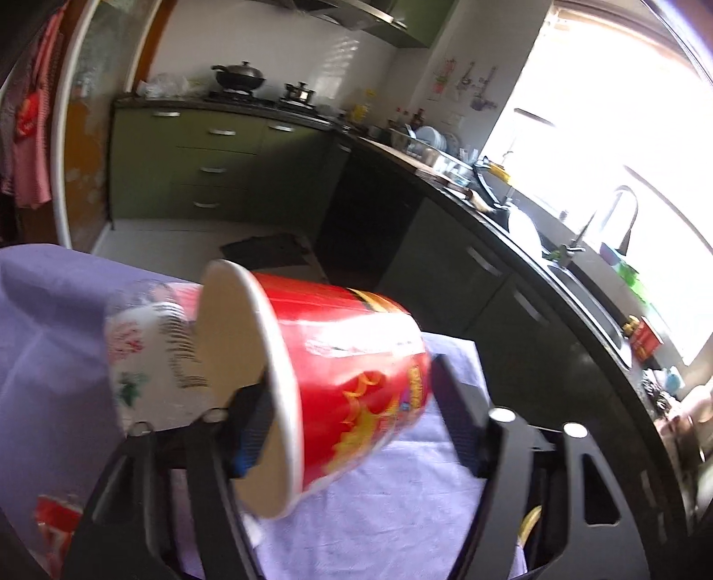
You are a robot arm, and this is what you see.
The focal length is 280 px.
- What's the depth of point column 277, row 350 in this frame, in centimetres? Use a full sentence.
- In camera coordinates, point column 277, row 350 has a depth of 8.0 centimetres.
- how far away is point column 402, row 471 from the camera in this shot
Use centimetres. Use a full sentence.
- From where the picture was taken, point column 402, row 471 is about 16.9 centimetres away.
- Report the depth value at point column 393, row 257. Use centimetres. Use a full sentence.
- Looking through the camera, point column 393, row 257 is about 100.6 centimetres away.
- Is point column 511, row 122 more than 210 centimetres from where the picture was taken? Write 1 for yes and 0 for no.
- 0
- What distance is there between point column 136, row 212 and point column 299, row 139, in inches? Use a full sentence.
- A straight line from point column 136, row 212 to point column 299, row 139 would be 40.7 inches long.
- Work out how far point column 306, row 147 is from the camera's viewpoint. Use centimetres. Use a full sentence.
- In this image, the depth of point column 306, row 147 is roughly 137.4 centimetres.
